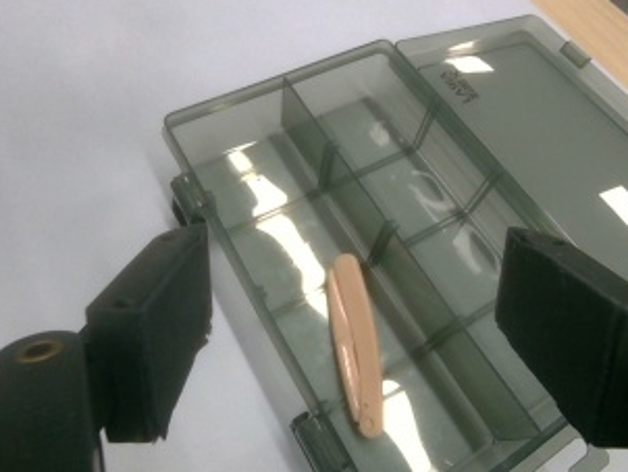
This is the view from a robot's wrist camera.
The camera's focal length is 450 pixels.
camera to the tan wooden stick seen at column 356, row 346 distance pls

19.7 cm

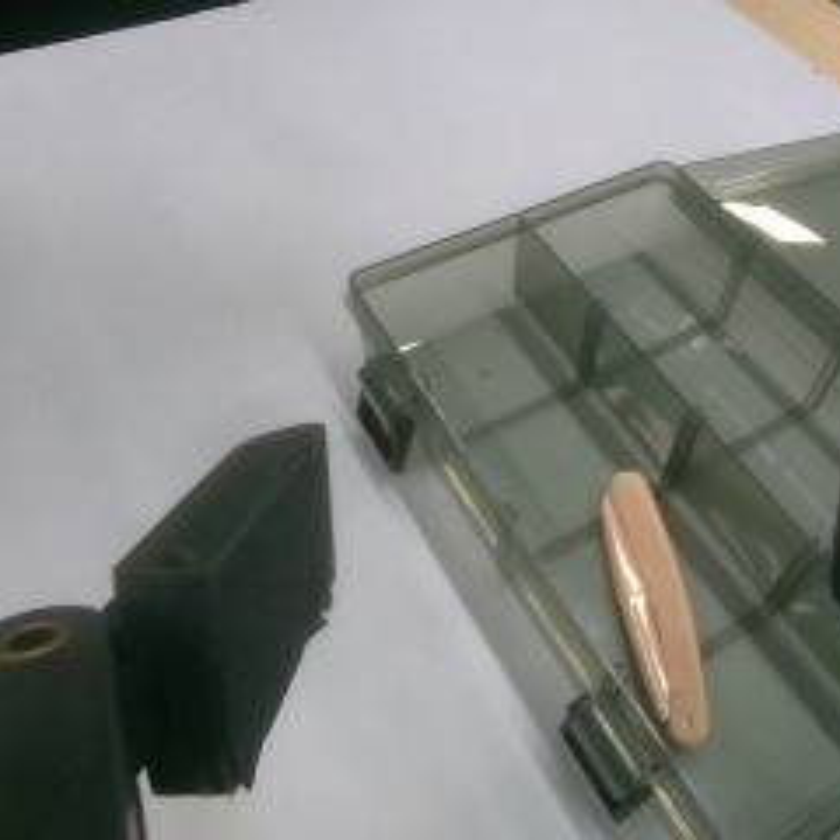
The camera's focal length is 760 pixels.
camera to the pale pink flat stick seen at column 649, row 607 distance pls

21.3 cm

